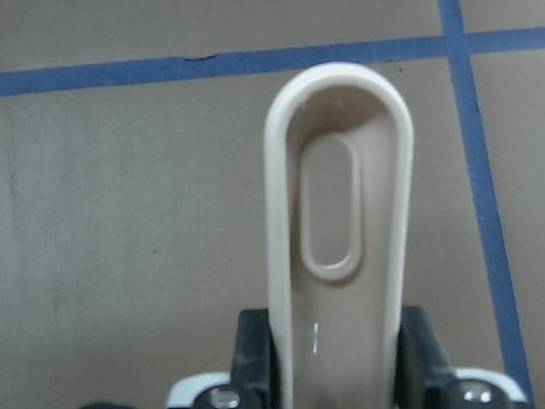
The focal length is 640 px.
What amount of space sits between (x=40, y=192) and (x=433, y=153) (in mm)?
160

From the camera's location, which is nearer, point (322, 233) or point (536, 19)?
point (322, 233)

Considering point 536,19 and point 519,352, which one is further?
point 536,19

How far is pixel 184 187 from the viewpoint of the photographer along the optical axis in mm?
256

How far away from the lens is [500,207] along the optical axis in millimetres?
264

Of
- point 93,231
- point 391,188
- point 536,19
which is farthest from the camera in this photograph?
point 536,19

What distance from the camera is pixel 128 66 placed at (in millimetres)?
261

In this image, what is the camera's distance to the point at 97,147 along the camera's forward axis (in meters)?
0.256

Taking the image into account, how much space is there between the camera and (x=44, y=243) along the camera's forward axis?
9.80 inches

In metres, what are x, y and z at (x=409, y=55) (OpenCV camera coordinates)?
(0.059, -0.064, 0.271)

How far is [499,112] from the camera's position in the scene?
10.63 inches

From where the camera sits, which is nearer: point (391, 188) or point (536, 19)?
point (391, 188)

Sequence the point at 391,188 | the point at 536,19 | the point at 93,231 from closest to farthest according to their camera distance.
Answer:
the point at 391,188
the point at 93,231
the point at 536,19

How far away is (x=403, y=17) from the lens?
0.273m

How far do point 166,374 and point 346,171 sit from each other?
10.6cm

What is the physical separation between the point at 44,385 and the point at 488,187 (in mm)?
192

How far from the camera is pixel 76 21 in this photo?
0.263 m

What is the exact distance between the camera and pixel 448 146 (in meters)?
0.266

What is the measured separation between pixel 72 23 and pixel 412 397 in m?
0.205

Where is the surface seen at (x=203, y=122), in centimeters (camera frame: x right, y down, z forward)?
(-2.8, -3.4, 26.0)

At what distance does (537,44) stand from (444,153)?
0.220 ft

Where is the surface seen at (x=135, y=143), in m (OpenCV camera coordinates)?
(-0.055, -0.024, 0.257)

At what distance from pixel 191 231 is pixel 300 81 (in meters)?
0.132
